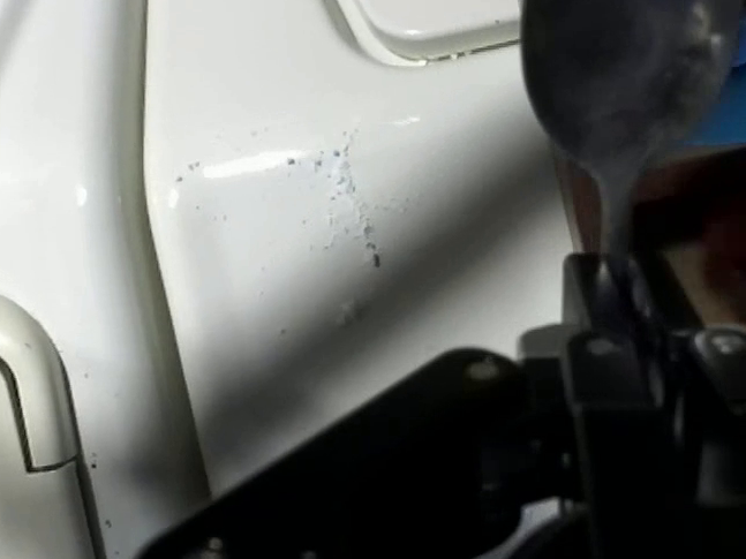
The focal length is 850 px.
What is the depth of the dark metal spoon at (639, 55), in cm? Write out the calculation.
Physical span ≈ 3.8 cm
Opposite edges: (522, 4), (720, 90)
Span in pixels = √((720 - 522)² + (90 - 4)²) = 216 px
Distance from the camera = focal length · physical span / span in pixels = 850 · 3.8 / 216 = 15.0 cm
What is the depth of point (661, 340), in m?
0.142
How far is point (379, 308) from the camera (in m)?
0.285
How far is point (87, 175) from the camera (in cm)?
28.9
